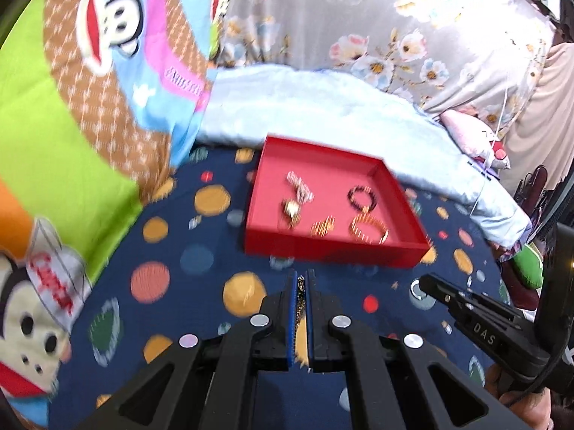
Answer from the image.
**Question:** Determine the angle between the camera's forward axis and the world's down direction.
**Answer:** 48°

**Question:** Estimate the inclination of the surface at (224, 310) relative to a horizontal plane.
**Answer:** 0°

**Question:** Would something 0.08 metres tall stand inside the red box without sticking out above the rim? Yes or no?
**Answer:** no

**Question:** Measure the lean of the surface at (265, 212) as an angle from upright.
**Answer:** 89°

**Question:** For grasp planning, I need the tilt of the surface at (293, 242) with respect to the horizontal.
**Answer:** 90°

